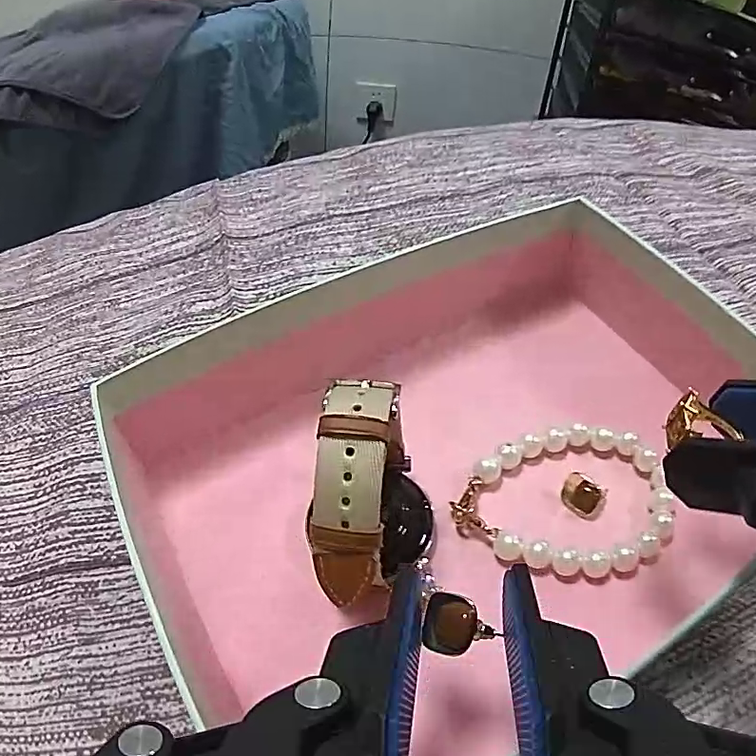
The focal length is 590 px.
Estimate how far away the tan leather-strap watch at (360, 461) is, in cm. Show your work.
Physical size ≈ 5.8 cm
Opposite edges: (343, 606), (370, 381)
Size in pixels = √((370 − 343)² + (606 − 381)²) = 227 px
Depth = focal length × physical size ÷ size in pixels = 590 × 5.8 ÷ 227 = 15.1 cm
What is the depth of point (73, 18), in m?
0.505
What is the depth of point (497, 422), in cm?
21.3
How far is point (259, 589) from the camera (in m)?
0.169
